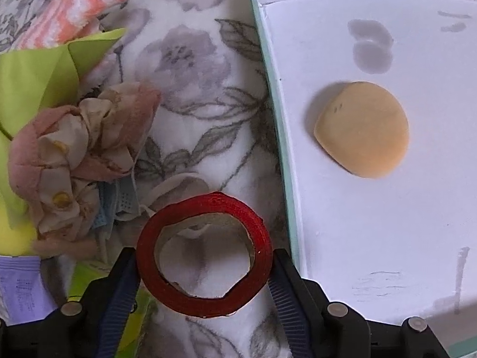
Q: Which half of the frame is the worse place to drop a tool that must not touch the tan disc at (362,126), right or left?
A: right
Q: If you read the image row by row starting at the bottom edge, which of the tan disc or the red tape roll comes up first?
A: the red tape roll
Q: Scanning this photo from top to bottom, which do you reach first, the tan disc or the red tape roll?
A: the tan disc
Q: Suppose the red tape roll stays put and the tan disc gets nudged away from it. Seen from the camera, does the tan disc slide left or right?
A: right
